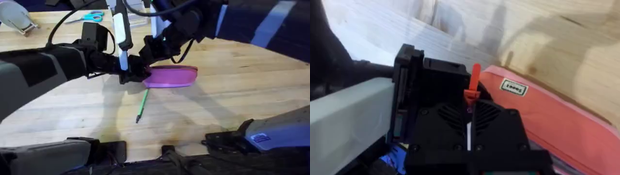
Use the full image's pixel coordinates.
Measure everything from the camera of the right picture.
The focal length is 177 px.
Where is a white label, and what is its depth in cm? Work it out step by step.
Position in the image: (513, 86)
Opposite edges: (501, 83), (526, 91)
Size in pixels = √((526 − 501)² + (91 − 83)²) = 26 px
Real size ≈ 3.8 cm
Distance from the camera = focal length × real size ÷ size in pixels = 177 × 3.8 ÷ 26 = 25.9 cm
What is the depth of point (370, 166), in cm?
38.8
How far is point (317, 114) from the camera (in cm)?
10.6
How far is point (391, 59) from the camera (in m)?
0.386
